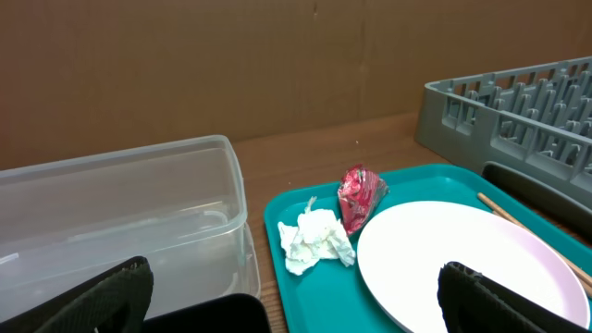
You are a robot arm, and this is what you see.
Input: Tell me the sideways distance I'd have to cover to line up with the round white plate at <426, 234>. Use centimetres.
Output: About 14.5 cm right, I think.
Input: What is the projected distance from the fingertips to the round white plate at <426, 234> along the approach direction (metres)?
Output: 0.197 m.
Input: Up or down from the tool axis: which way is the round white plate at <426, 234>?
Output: It's down in the gripper's frame.
